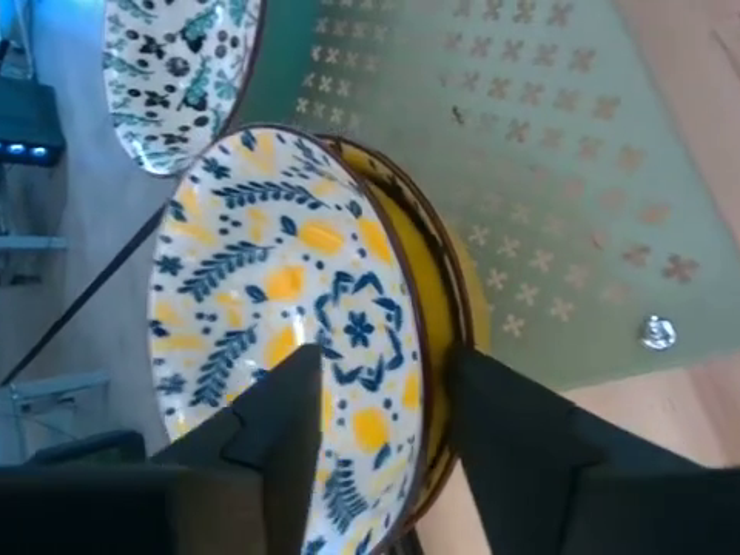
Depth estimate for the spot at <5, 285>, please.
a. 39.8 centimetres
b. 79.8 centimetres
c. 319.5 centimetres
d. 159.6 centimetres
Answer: c
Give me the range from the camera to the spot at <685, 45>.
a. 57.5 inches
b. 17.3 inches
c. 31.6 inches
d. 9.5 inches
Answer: d
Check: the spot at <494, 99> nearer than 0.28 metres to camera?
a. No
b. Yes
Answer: b
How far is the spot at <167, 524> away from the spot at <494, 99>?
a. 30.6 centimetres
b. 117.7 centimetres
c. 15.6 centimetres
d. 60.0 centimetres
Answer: c
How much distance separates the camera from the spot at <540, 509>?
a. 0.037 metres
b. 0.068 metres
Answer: b
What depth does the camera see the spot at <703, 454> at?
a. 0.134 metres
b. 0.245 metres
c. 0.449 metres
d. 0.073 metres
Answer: b
